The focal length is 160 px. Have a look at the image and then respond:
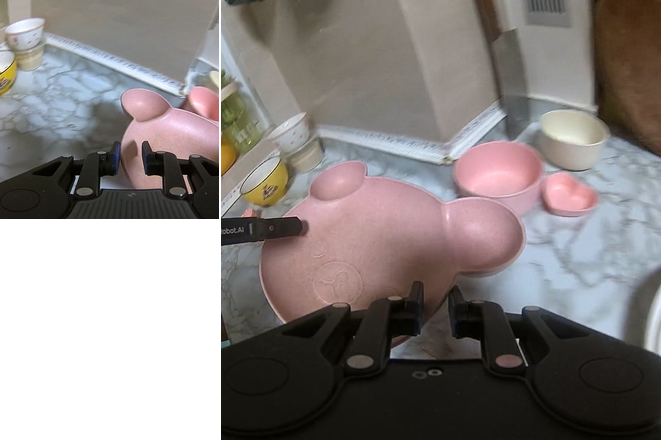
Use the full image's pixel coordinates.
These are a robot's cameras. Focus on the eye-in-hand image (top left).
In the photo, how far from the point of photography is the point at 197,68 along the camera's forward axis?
0.485 meters

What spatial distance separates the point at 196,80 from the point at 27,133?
1.667 ft

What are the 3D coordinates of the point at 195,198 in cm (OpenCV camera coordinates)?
(3.3, 3.6, 4.9)

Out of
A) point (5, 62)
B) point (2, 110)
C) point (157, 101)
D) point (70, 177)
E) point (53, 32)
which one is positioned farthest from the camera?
point (53, 32)

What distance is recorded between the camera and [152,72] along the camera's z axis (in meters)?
0.333

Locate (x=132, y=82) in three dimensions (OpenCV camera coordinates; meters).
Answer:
(0.052, -0.063, 0.359)

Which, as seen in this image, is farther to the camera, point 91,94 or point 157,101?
point 91,94

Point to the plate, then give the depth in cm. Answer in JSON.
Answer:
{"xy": [186, 135], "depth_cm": 20.6}

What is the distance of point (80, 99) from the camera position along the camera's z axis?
35.3 centimetres

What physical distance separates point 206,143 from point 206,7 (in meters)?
0.226

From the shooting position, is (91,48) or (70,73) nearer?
(91,48)

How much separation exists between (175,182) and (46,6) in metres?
0.472

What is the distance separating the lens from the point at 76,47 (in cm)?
38.6

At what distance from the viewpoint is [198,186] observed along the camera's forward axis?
0.215ft

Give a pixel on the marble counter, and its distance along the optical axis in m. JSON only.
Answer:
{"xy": [52, 97], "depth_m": 0.348}

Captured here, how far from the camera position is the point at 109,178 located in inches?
9.65

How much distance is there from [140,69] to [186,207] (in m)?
0.326

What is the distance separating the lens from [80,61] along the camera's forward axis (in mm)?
397

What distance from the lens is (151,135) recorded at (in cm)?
19.7

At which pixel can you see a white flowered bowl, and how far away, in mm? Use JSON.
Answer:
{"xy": [24, 33], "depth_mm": 303}
